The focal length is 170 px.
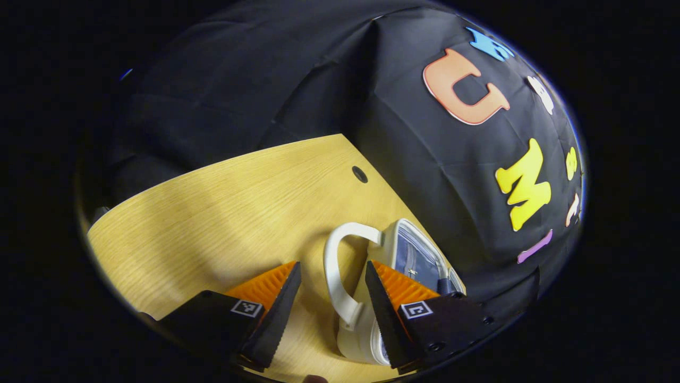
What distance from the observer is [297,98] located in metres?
0.403

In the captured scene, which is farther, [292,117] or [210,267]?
[292,117]

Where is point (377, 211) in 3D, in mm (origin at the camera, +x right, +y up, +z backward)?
(80, -44, -346)

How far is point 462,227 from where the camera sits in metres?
0.491

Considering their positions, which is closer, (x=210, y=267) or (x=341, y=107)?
(x=210, y=267)

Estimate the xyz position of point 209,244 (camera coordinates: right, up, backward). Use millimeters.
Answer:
(-101, -45, -97)

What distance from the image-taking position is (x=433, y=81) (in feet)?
1.094

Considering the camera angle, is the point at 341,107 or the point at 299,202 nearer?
the point at 299,202

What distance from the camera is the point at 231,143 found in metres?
0.405

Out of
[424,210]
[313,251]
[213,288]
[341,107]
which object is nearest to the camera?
[213,288]

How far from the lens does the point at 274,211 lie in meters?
0.166

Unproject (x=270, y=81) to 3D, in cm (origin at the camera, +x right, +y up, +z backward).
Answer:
(-17.1, 31.8, -30.5)

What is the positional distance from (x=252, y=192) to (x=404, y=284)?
16.3cm

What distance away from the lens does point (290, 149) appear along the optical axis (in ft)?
0.822

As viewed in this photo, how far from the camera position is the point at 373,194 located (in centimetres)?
38.3

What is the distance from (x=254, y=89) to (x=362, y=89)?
0.297 metres

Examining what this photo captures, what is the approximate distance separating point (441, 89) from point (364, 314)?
59.0 centimetres

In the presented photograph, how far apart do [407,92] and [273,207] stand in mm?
484

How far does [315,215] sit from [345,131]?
0.386 meters

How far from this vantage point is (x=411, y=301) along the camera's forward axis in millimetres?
71

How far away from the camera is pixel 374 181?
0.445 metres

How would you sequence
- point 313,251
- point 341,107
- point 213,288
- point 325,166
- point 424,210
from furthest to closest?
point 424,210, point 341,107, point 325,166, point 313,251, point 213,288

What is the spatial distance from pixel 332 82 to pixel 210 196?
1.538ft
